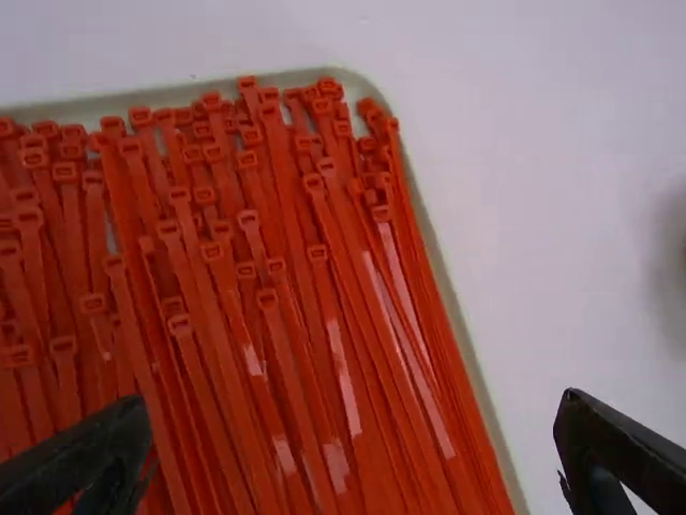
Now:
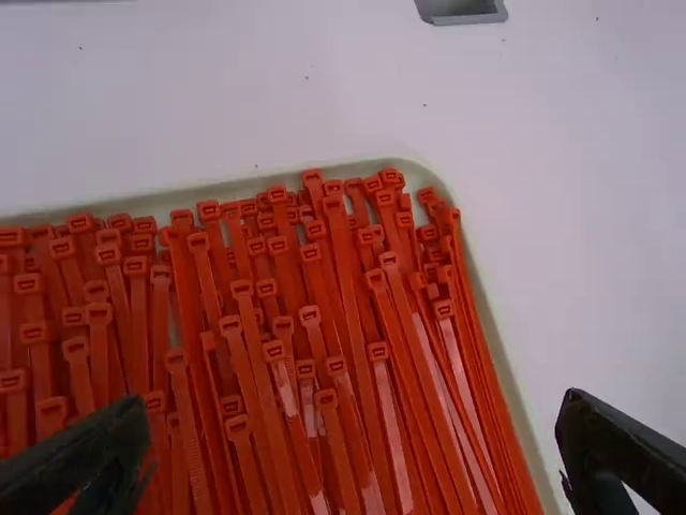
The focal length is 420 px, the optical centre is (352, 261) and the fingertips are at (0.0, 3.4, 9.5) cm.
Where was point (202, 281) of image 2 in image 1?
[136, 187]
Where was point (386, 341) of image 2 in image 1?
[325, 244]
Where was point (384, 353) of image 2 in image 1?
[323, 255]
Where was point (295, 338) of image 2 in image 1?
[234, 242]
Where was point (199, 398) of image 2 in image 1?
[140, 298]
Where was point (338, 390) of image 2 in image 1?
[278, 288]
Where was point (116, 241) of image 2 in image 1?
[42, 147]
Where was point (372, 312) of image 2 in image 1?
[310, 216]
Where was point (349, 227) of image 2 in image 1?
[287, 135]
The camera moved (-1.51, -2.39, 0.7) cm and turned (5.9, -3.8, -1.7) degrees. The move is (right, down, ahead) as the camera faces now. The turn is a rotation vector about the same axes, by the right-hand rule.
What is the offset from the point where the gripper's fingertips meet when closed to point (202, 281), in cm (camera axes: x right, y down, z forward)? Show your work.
In image 1: (136, 187)
Lens distortion: small
Without the rotation = (136, 187) rotated by (-5.9, 3.8, 1.7) degrees = (174, 227)
Shift in y = 227 - 281 = -54 px
Pixels from centre = 227 - 261 = -34 px
Depth = (focal length * move down - pixels from centre * move ahead) / shift = (420 * (-2.39) - (-34) * 0.7) / (-54) = (-1003.8 - (-23.8)) / (-54) = -980 / (-54) = 18.1 cm
Right of the camera = (x - centre x) * depth / focal length = (202 - 352) * 18.1 / 420 = -6.5 cm
Down from the camera = (y - centre y) * depth / focal length = (281 - 261) * 18.1 / 420 = 0.9 cm
Offset = (right, down, depth) - fingertips = (-6.5, 0.9, 18.1) - (0.0, 3.4, 9.5) = (-6.5, -2.5, 8.6) cm
Between the fingers? no
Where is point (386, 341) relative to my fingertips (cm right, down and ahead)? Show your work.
In image 1: (325, 244)
Lens distortion: small
Without the rotation = (325, 244) rotated by (-5.9, 3.8, 1.7) degrees = (353, 287)
Shift in y = 287 - 341 = -54 px
Pixels from centre = 287 - 261 = 26 px
Depth = (focal length * move down - pixels from centre * move ahead) / shift = (420 * (-2.39) - 26 * 0.7) / (-54) = (-1003.8 - 18.2) / (-54) = -1022 / (-54) = 18.9 cm
Right of the camera = (x - centre x) * depth / focal length = (386 - 352) * 18.9 / 420 = 1.5 cm
Down from the camera = (y - centre y) * depth / focal length = (341 - 261) * 18.9 / 420 = 3.6 cm
Offset = (right, down, depth) - fingertips = (1.5, 3.6, 18.9) - (0.0, 3.4, 9.5) = (1.5, 0.2, 9.4) cm
Between the fingers? no
